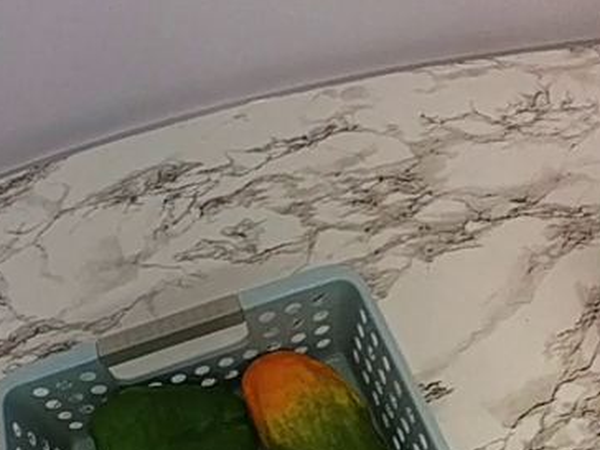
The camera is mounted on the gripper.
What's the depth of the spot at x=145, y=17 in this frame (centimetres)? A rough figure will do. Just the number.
46
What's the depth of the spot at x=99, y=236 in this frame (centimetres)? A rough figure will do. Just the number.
43
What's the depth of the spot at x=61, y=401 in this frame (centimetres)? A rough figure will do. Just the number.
28
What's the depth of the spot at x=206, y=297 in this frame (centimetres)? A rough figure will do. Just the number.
39
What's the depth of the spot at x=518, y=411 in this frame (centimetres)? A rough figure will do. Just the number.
32
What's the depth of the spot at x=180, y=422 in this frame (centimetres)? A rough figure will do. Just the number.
27
